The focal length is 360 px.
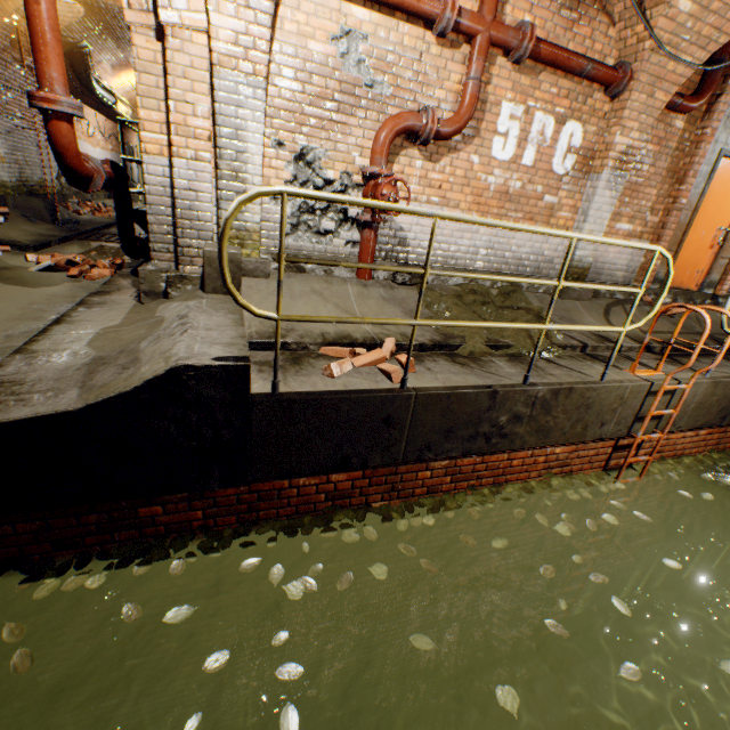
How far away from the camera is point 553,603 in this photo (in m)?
5.09

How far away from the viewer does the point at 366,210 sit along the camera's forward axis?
4309mm

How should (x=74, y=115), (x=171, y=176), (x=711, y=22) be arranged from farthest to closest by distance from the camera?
(x=711, y=22), (x=171, y=176), (x=74, y=115)

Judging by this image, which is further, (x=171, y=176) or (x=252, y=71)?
(x=171, y=176)

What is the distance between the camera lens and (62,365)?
2.63 m

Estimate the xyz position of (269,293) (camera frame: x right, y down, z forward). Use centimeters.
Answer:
(-104, -78, 399)

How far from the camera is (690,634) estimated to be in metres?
6.31

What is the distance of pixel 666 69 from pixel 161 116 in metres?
5.95

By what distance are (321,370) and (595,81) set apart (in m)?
5.14

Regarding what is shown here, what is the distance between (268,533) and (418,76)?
491 cm

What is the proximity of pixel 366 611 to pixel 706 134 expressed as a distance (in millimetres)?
8100

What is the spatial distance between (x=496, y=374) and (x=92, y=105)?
17.2 metres

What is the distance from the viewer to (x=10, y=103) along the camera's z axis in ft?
27.5

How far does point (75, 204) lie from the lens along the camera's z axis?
37.3 ft

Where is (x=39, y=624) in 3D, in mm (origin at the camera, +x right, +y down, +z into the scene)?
(-2417, 1926, 2709)

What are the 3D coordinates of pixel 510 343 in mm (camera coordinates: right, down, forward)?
(1651, -240, 4145)

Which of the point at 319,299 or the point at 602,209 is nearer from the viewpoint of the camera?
the point at 319,299

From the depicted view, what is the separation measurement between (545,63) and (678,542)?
7.46m

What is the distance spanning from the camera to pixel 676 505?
5.51m

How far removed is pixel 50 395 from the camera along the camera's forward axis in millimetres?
2240

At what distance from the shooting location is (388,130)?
4.00 metres

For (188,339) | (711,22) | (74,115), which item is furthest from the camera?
(711,22)

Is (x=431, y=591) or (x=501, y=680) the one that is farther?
(x=501, y=680)
